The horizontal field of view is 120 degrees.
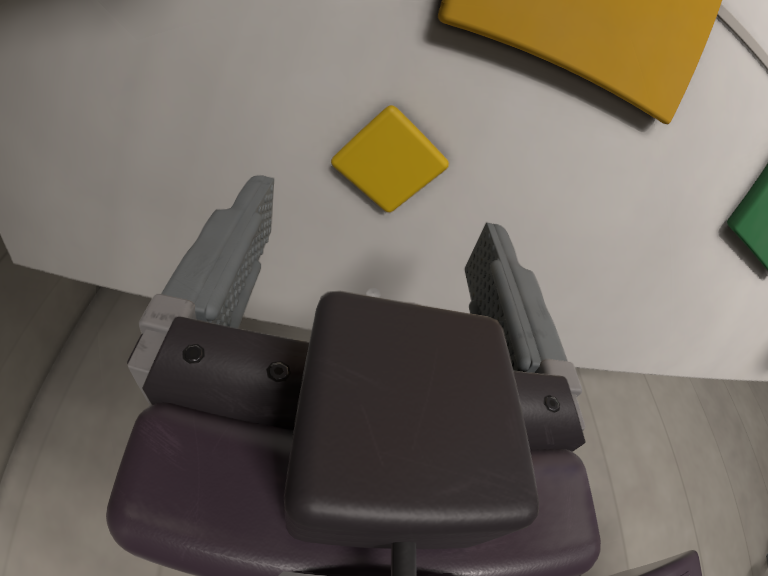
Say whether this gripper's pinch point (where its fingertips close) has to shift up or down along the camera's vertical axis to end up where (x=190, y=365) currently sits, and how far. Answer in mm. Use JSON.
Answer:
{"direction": "down", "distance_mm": 42}

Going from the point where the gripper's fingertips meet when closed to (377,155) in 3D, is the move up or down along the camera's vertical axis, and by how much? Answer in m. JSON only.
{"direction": "up", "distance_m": 0.045}

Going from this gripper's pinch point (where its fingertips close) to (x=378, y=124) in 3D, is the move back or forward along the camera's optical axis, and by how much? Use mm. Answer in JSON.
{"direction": "forward", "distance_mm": 24}

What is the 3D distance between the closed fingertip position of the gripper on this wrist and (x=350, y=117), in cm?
7.3

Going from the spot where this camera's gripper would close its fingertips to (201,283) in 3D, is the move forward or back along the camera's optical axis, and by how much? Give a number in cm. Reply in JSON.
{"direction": "back", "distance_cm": 6.6}

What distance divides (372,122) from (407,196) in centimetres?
4.9

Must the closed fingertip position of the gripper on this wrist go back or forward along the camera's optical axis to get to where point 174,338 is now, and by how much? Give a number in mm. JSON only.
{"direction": "back", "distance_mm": 90}

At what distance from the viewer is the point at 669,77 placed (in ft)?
0.446

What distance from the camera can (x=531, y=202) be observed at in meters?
0.218

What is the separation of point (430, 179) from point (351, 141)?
5.0 cm

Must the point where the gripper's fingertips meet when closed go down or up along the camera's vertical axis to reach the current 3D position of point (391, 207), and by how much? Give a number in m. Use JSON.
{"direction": "up", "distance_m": 0.021}

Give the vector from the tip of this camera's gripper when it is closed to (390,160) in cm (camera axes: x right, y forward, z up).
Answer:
(0.7, 3.8, 4.3)

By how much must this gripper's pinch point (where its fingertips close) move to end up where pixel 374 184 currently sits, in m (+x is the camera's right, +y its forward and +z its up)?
(-0.002, 0.049, 0.032)

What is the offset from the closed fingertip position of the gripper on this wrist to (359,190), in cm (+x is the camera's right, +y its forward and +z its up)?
(-1.2, 6.0, 3.2)

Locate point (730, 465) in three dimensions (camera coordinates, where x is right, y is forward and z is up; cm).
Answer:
(154.3, 96.5, -79.0)

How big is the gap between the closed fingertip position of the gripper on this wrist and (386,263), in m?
0.100

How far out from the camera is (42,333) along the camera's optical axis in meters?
0.678

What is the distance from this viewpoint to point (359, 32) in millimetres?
152

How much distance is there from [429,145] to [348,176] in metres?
0.049

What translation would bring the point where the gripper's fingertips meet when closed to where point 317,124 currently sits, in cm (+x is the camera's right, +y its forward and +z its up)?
(-3.4, 3.1, 6.3)
